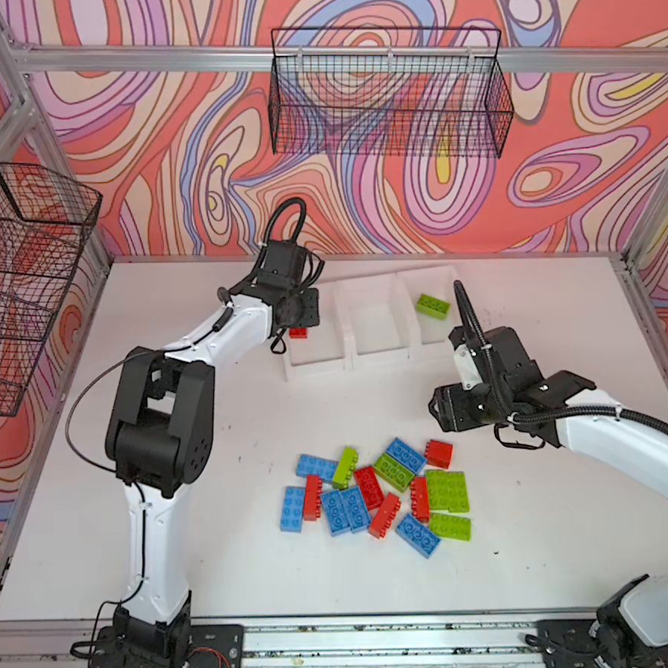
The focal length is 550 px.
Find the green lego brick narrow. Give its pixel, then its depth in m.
(349, 456), 0.910 m
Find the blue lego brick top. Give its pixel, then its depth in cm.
(409, 458), 91.8 cm
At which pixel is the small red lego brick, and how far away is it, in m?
(437, 453), 0.928 m
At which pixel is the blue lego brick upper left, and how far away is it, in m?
(324, 468), 0.908 m
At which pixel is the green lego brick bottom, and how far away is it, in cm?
(445, 527), 85.2 cm
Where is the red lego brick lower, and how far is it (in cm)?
(381, 517), 84.8 cm
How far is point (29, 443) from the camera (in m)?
0.98
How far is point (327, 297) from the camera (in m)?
1.10
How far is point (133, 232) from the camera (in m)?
1.23
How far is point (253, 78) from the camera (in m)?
0.98
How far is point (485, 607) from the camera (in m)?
0.80
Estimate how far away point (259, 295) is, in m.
0.74
